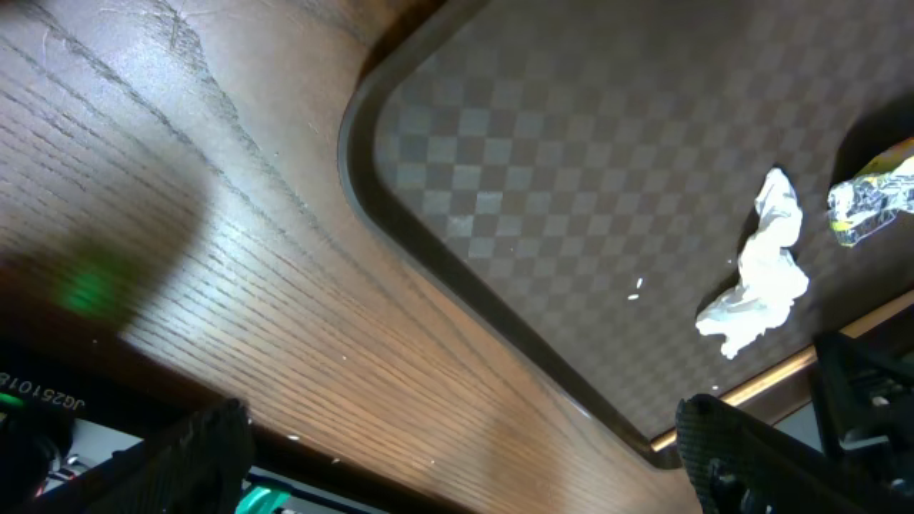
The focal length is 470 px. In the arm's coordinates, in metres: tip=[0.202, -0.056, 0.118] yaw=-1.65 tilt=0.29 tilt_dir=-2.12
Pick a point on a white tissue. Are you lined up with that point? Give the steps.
White tissue: at (750, 309)
Where the gripper would land: (381, 176)
Gap right in the picture: about 0.219 m
Gap up in the picture: about -0.105 m
Picture right, in the arm's axes = (cos(yaw), sin(yaw)) = (cos(-1.65), sin(-1.65)) = (-0.079, -0.997)
Picture up, in the arm's axes = (-sin(yaw), cos(yaw)) = (0.997, -0.079)
Move = gap right * picture right + gap up * picture up = 0.219 * (-0.079, -0.997) + (-0.105) * (0.997, -0.079) = (-0.122, -0.210) m
Goal = tip + move = (0.202, -0.056) + (-0.122, -0.210) = (0.080, -0.266) m
Distance to move = sqrt((-0.122)^2 + (-0.210)^2) = 0.243 m
Lined up (within 0.02 m)? 0.243 >= 0.02, so no
